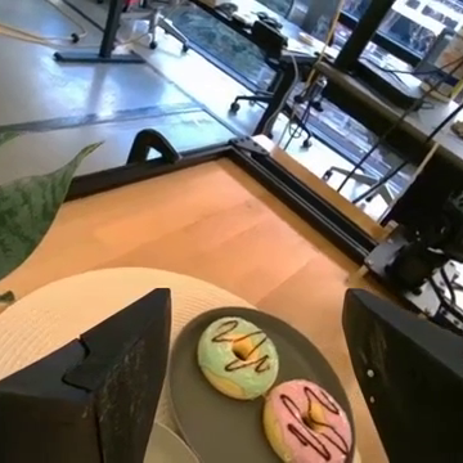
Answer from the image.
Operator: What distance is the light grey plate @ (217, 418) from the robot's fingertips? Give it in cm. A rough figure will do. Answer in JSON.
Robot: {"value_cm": 30}
